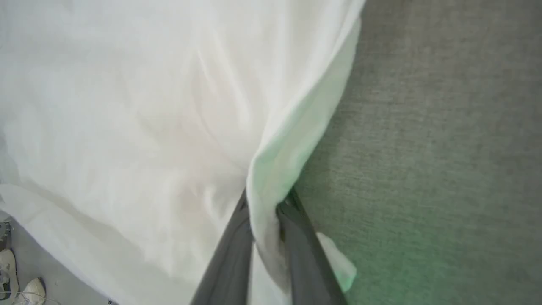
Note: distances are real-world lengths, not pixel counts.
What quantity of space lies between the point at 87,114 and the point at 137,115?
0.049 meters

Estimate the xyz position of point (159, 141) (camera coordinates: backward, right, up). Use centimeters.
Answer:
(-13.1, -6.9, 0.7)

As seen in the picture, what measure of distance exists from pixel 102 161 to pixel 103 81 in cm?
5.7

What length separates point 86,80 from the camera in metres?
0.147

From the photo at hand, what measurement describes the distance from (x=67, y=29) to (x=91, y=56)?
0.105 ft

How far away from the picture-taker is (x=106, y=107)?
14.3cm

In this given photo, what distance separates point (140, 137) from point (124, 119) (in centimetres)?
1.8

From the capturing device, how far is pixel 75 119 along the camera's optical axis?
0.501ft

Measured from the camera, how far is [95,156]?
0.150 m

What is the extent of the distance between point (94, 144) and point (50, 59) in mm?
79

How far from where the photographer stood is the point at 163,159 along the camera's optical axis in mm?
130

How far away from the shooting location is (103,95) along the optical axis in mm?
143

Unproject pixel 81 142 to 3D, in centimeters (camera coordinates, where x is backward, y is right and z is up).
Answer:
(-15.3, -14.2, 0.8)

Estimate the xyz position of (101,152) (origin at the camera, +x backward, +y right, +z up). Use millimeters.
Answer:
(-148, -122, 0)

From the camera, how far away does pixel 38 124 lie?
0.162 meters

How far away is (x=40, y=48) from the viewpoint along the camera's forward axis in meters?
0.153

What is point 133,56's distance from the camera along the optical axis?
13.5 centimetres

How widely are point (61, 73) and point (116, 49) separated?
0.058 m
